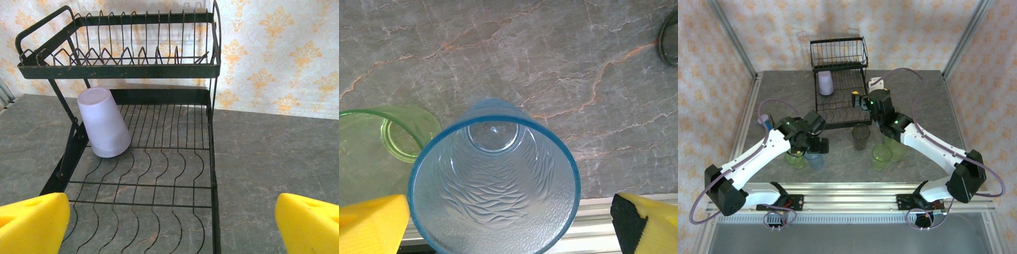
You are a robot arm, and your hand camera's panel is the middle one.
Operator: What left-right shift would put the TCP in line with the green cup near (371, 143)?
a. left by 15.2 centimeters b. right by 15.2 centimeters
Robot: a.
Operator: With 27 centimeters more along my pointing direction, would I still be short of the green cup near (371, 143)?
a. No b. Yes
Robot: a.
